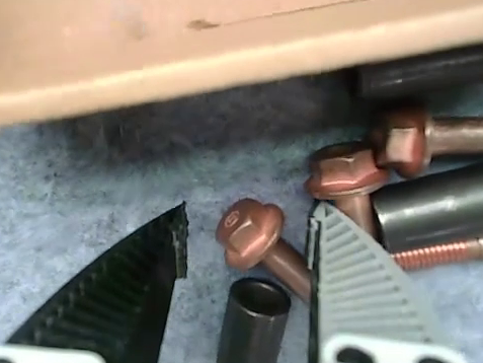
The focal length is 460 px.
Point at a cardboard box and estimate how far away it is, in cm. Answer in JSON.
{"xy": [187, 71], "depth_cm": 6.6}
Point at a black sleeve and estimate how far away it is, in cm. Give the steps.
Position in the image: (252, 338)
Opposite edges: (221, 332), (281, 344)
Size in the image = sqrt((281 - 221)^2 + (344 - 332)^2) = 61 px
True size ≈ 1.7 cm
Depth = focal length * true size / size in the image = 460 * 1.7 / 61 = 12.8 cm
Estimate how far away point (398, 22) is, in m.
0.06
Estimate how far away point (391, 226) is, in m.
0.11
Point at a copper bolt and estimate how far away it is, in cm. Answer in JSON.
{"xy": [256, 241], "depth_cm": 11.5}
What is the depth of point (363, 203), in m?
0.12
